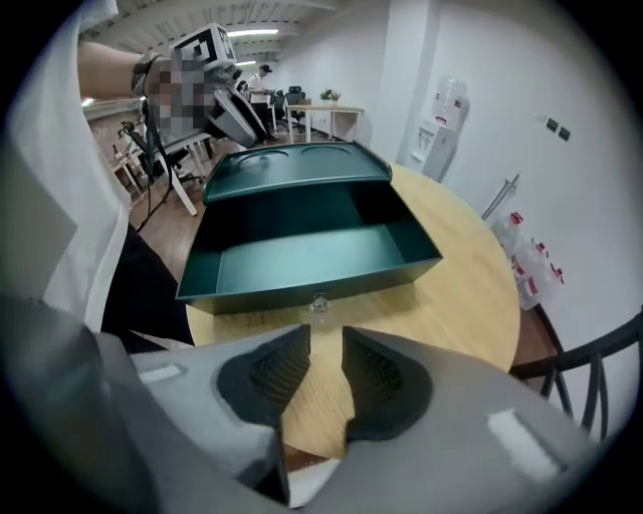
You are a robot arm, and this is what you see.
please estimate depth for the surface at [350, 308]
(in mm)
approximately 159 millimetres
What's the depth to the surface at [258, 315]? (in mm)
approximately 151 millimetres
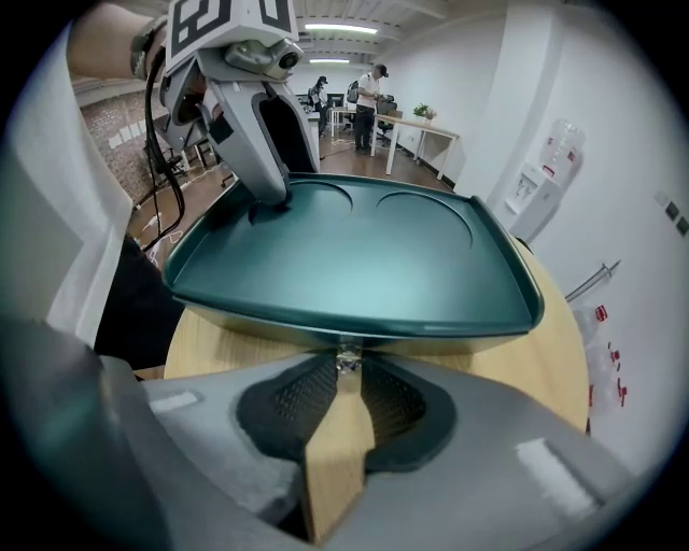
please estimate depth for the surface at [446, 173]
(in mm)
approximately 1896 millimetres
What's the depth to the surface at [399, 131]? (in mm)
approximately 2670 millimetres
